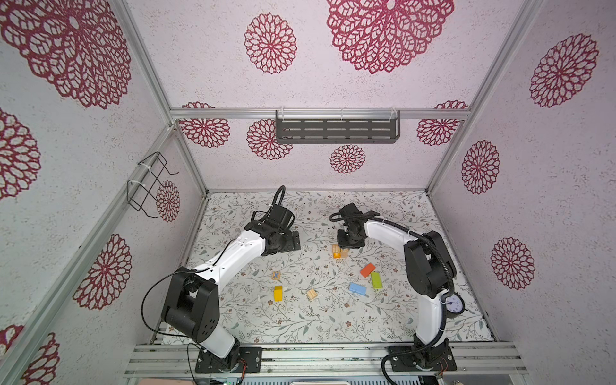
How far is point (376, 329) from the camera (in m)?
0.819
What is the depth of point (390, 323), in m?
0.830
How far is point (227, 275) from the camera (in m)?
0.505
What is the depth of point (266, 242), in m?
0.613
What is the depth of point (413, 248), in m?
0.538
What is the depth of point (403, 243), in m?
0.576
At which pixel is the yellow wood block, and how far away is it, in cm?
(278, 291), 88.4 cm
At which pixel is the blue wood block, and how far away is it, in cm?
(354, 287), 90.2 cm
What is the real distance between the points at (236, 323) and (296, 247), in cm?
33.9
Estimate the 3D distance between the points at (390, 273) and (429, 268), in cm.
43.3
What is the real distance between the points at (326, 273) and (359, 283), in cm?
13.4
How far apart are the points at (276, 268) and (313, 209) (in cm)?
35.2
